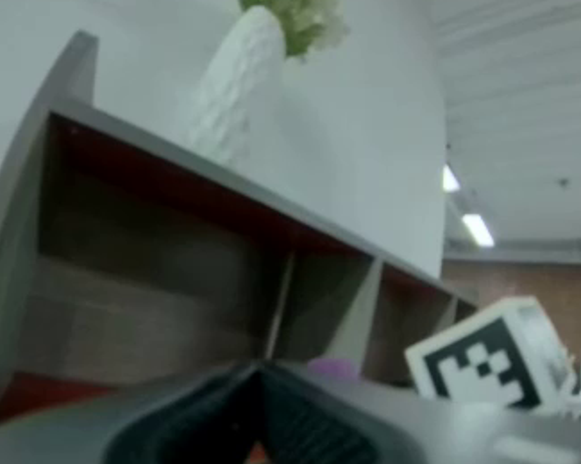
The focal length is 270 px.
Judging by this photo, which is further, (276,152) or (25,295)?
(276,152)

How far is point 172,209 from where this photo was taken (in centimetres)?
27.2

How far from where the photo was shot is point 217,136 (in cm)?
18.3

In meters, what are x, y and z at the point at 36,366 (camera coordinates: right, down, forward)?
(-0.233, 0.130, 0.171)

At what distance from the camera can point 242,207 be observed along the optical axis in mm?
215

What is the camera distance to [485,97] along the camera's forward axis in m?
1.821

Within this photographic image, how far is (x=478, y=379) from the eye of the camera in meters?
0.117

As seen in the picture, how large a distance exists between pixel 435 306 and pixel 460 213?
13.180 ft

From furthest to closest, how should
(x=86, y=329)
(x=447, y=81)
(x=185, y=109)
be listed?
(x=447, y=81), (x=185, y=109), (x=86, y=329)

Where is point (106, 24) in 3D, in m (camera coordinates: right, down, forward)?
(-0.203, -0.243, 0.218)

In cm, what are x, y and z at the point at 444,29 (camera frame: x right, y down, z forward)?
(102.0, -127.6, 139.2)

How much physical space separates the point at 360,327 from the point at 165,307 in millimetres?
208

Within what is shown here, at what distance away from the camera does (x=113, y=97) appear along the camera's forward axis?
23.2cm

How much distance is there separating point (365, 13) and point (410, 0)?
0.599 meters

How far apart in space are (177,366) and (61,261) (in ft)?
0.561

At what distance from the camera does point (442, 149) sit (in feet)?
3.007

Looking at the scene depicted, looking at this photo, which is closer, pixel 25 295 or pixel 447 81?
pixel 25 295

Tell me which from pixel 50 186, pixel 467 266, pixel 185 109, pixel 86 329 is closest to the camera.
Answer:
pixel 50 186

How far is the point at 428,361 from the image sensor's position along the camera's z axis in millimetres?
139

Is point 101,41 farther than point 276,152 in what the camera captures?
No

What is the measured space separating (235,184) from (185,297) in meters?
0.170

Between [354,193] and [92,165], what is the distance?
0.434 metres

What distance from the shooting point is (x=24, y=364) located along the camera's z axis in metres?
0.163
